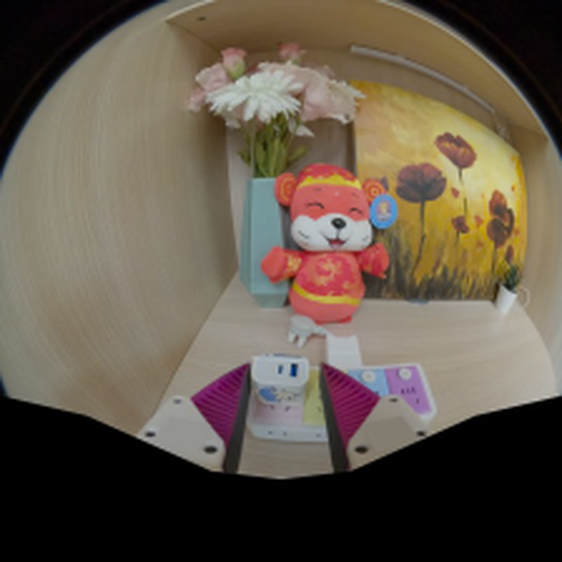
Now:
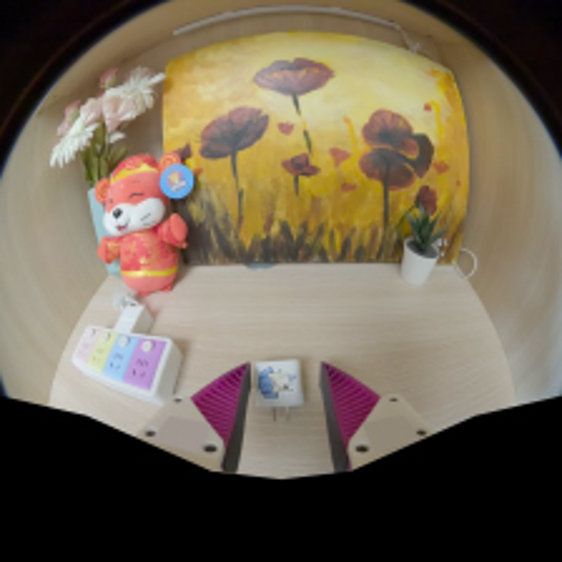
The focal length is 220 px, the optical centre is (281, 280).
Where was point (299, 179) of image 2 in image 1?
[459, 234]
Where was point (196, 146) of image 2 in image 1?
[393, 183]
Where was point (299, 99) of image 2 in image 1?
[462, 172]
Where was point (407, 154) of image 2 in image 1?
[505, 223]
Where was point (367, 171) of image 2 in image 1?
[489, 234]
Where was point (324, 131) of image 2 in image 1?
[473, 201]
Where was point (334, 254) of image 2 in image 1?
[465, 293]
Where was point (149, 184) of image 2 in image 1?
[364, 204]
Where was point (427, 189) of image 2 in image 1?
[511, 247]
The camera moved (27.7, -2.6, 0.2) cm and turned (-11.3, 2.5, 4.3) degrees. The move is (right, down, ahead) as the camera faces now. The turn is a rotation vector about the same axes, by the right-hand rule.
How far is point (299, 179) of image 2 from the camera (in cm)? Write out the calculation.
Match in image 1: (459, 234)
Lens distortion: too large to triangulate
Estimated depth ≈ 27.9 cm
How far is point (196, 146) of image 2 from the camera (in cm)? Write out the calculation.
Match in image 1: (393, 183)
Lens distortion: too large to triangulate
Estimated depth ≈ 26.1 cm
